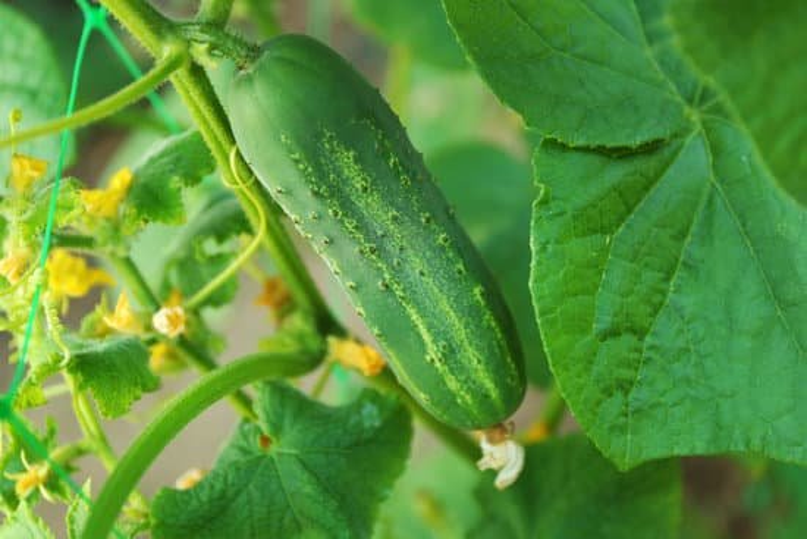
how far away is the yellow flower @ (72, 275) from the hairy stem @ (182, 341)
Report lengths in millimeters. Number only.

36

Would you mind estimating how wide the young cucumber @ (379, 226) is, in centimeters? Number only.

4.8

